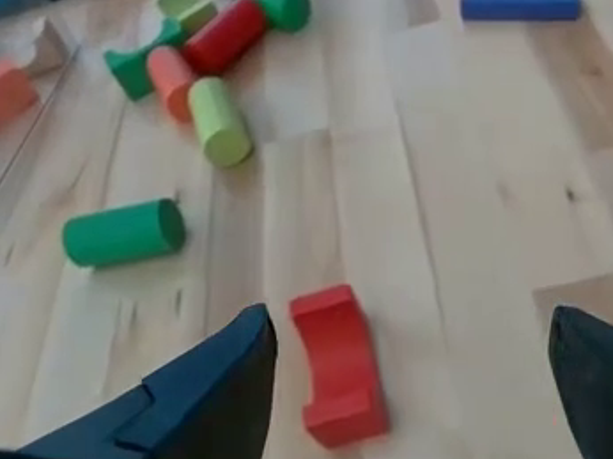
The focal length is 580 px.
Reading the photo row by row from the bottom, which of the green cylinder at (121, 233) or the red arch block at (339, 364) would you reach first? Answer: the red arch block
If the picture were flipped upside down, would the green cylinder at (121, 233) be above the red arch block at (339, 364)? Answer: no
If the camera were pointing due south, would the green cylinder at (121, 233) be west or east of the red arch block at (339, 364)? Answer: east
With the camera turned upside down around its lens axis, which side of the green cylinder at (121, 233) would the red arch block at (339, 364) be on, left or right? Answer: left
